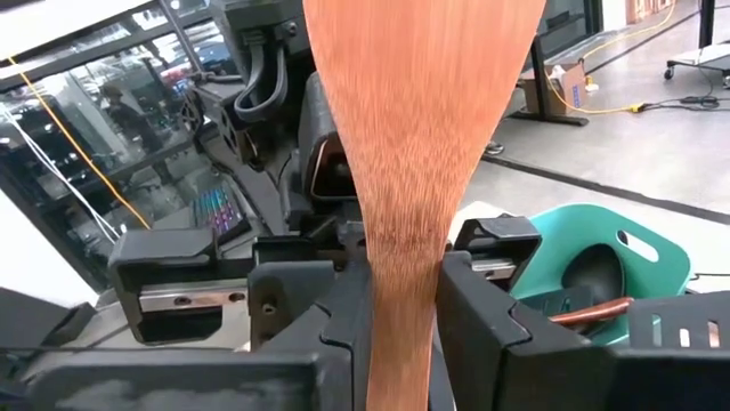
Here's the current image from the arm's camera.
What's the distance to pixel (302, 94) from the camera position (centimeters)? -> About 19.0cm.
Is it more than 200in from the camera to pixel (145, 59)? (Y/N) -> N.
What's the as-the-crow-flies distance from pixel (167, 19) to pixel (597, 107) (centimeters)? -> About 370.3cm.
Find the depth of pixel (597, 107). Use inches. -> About 122.8in.
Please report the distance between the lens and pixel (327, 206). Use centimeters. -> About 17.2cm.
